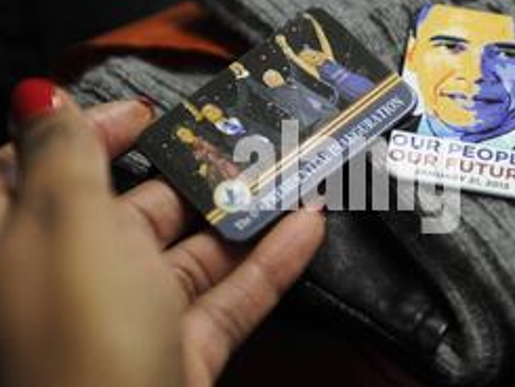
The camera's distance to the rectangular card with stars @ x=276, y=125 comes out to 55.8 cm.
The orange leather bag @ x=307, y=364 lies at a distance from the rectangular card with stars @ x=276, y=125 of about 8.9 cm.
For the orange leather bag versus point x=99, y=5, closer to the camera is the orange leather bag.
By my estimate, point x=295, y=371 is 55.2 cm from the camera.
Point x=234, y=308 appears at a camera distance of 53.4 cm.
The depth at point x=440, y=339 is 52.7 cm.
